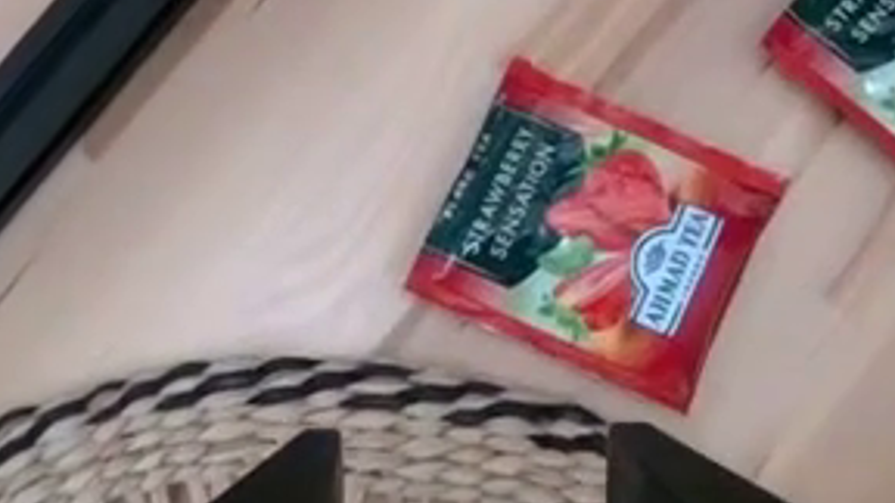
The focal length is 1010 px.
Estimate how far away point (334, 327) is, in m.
0.254
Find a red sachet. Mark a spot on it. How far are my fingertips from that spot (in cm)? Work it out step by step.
Where the fingertips would meet: at (482, 477), depth ≈ 11.0 cm
Red sachet: at (601, 218), depth ≈ 24.7 cm
Ahead = object depth − fingertip depth = 24.7 − 11.0 = 13.7 cm
Right of the fingertips ≈ 4.2 cm
Down from the fingertips ≈ -3.9 cm
Distance = √(ahead² + right² + down²) = √(13.7² + 4.2² + (-3.9)²) = 14.9 cm
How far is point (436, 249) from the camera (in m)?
0.250
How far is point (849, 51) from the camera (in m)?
0.249
